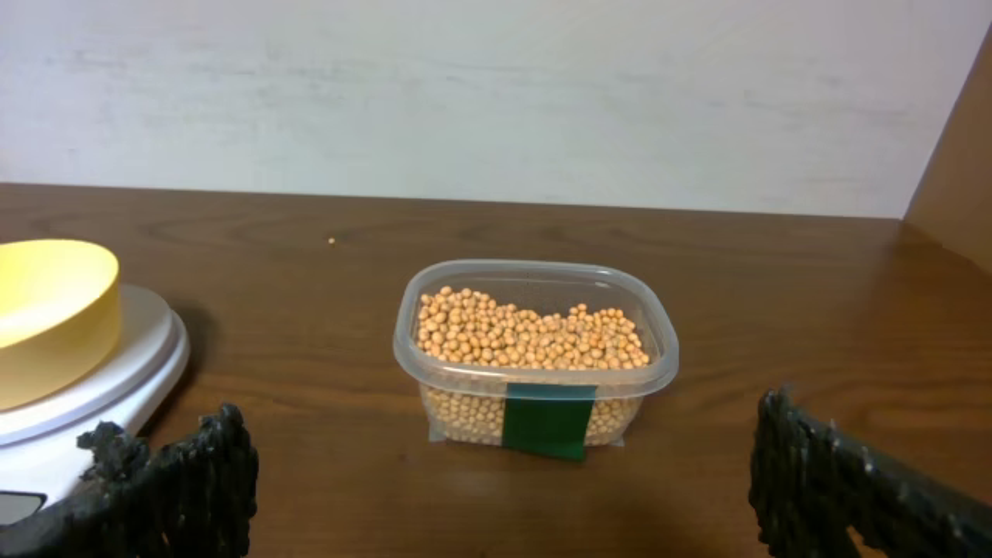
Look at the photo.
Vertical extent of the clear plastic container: 7 cm
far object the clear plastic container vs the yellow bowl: The yellow bowl
